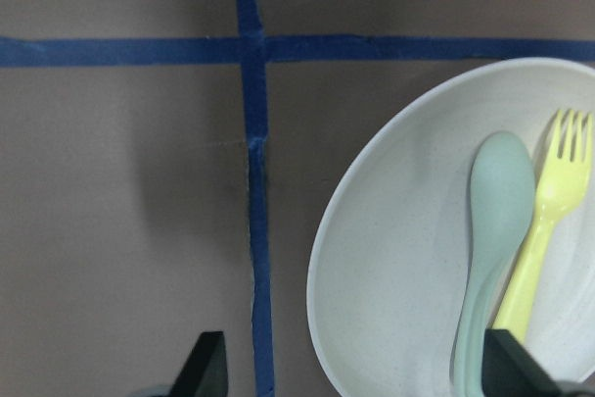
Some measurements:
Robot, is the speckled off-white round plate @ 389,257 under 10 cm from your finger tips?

Yes

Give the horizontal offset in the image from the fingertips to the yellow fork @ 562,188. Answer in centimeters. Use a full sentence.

Measured sideways from the fingers, the position of the yellow fork @ 562,188 is 10.5 cm right.

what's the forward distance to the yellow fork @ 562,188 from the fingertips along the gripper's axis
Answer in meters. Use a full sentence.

Looking down the gripper's axis, the fingertips are behind the yellow fork @ 562,188 by 0.078 m.

